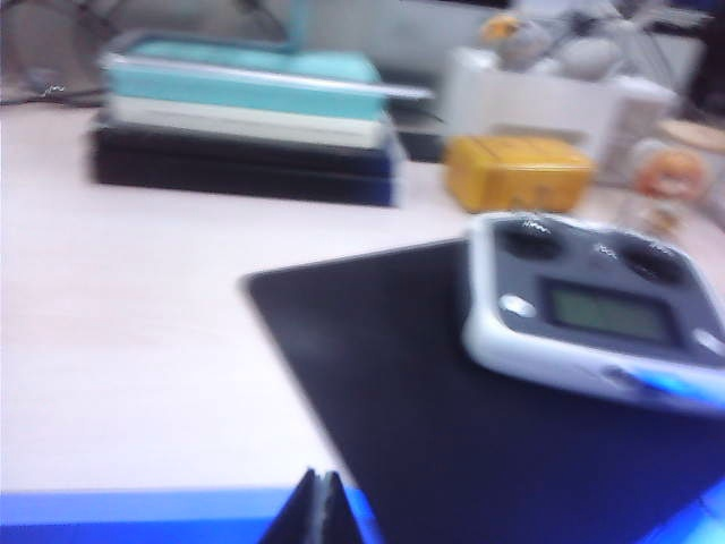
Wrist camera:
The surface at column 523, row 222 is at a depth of 39.1 cm.
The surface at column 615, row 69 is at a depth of 60.8 cm.
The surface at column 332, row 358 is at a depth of 32.5 cm.
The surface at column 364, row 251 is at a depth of 44.7 cm.
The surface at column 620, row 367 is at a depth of 30.0 cm.
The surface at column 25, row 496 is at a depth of 22.9 cm.
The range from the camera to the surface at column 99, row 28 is 61.9 cm.
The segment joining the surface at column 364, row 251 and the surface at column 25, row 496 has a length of 28.9 cm.
